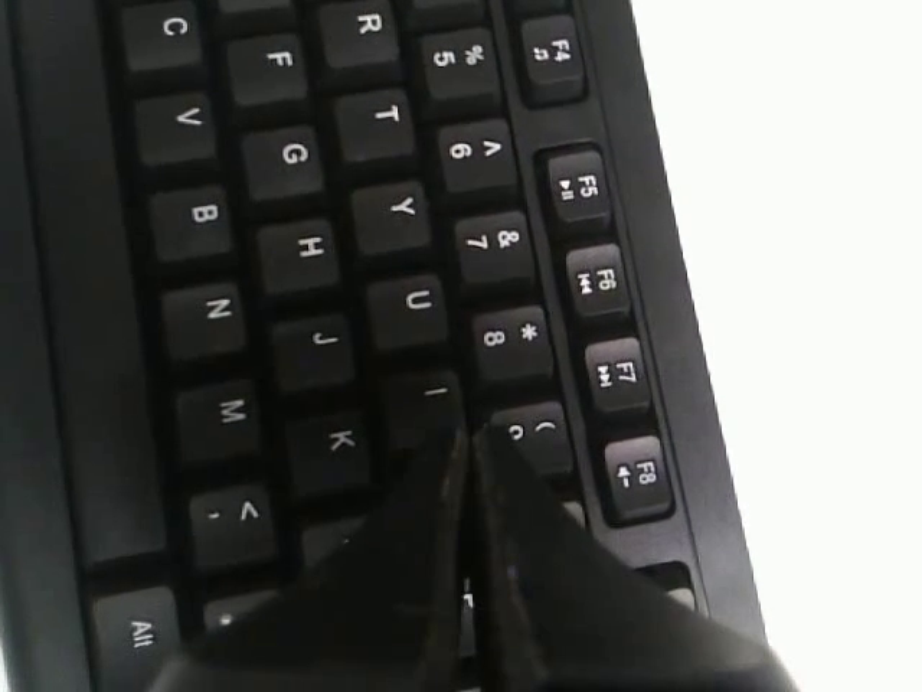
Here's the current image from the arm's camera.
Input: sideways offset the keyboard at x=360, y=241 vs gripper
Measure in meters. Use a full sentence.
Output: The left/right gap between the gripper fingers and the keyboard at x=360, y=241 measures 0.020 m left.
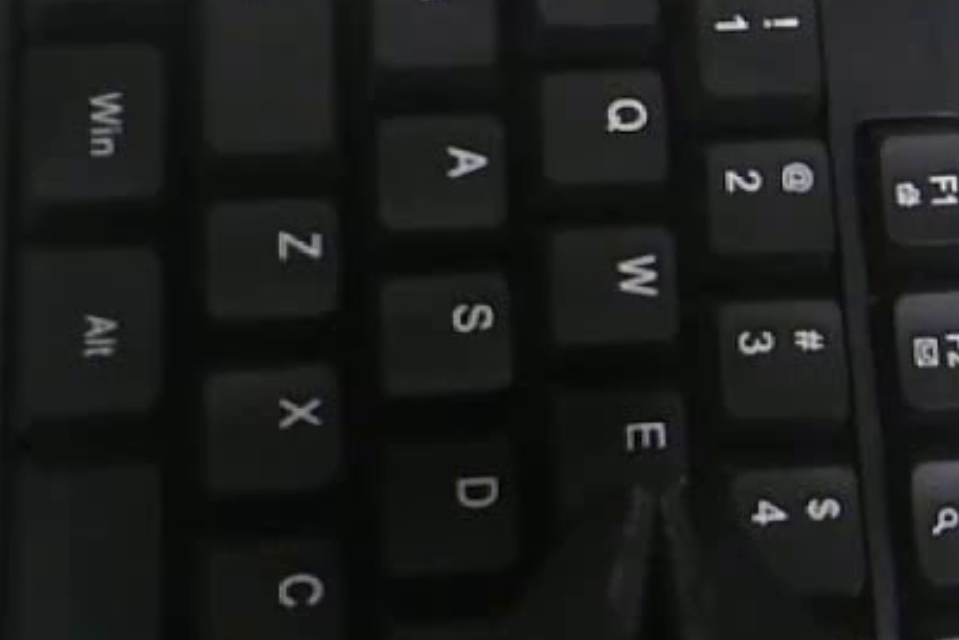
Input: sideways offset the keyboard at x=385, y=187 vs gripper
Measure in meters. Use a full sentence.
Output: The left/right gap between the gripper fingers and the keyboard at x=385, y=187 measures 0.030 m left.
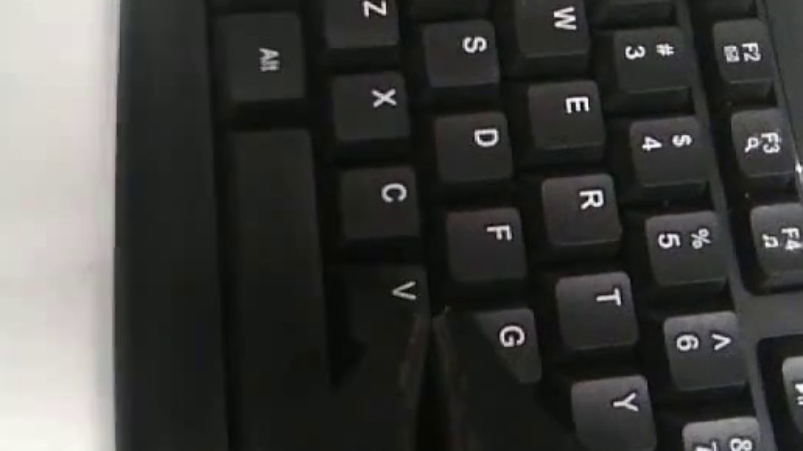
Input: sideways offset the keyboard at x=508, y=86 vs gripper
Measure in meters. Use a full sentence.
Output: The left/right gap between the gripper fingers and the keyboard at x=508, y=86 measures 0.017 m right.
